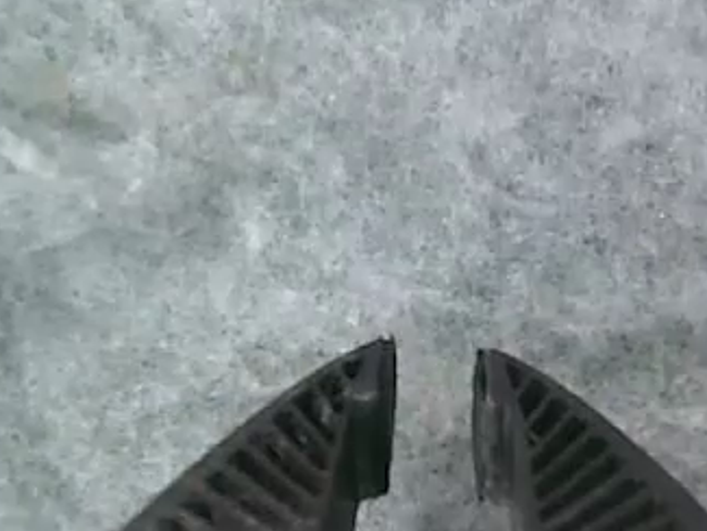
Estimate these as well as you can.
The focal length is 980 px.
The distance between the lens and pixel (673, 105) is 5.6 inches.
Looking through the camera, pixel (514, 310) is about 5.6 inches away.
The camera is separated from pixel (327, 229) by 5.8 inches.
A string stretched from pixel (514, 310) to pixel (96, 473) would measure 2.5 inches.
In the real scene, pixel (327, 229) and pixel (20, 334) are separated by 1.8 inches, point to point.
